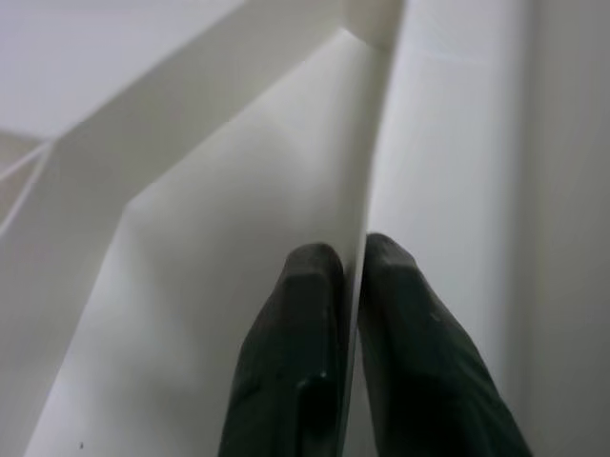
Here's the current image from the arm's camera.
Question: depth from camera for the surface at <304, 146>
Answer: 15cm.

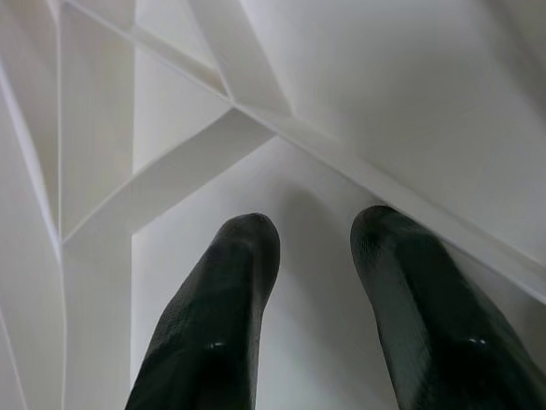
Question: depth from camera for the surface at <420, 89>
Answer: 10cm.

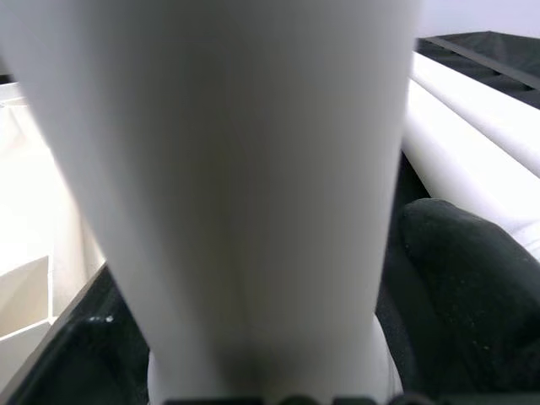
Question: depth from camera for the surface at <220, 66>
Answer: 4cm.

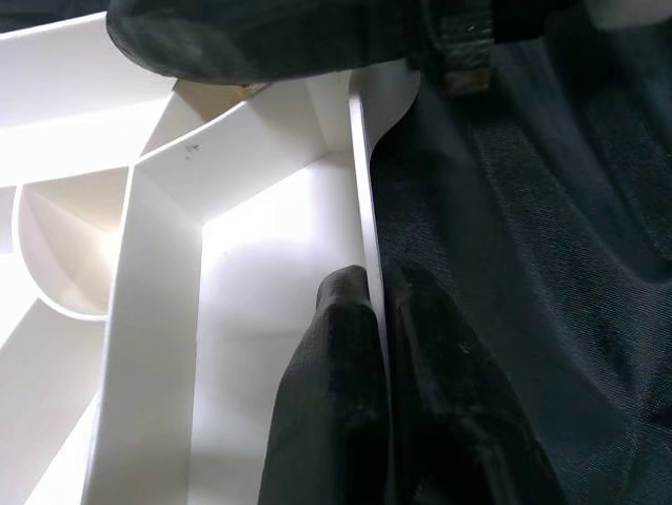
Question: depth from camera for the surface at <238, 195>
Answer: 16cm.

